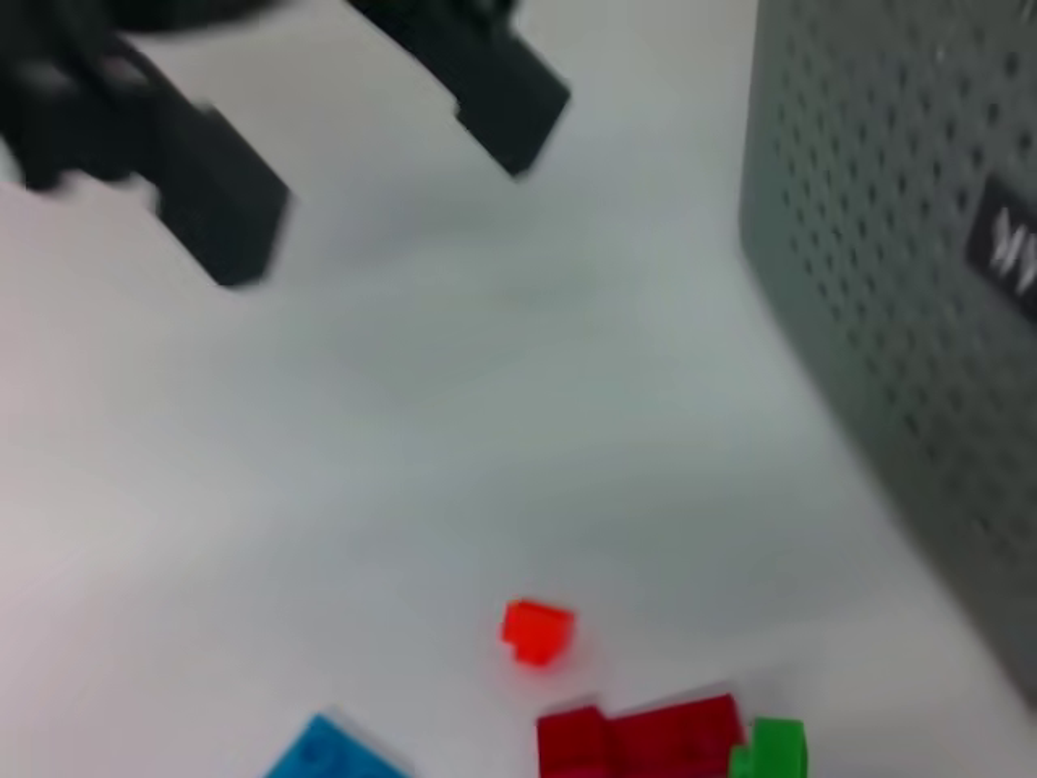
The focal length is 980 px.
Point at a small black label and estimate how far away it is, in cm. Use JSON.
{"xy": [1002, 242], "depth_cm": 20.0}
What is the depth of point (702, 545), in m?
0.276
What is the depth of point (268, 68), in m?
0.441
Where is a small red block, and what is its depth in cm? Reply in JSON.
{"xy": [538, 631], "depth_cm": 25.0}
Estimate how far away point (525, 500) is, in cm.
28.9
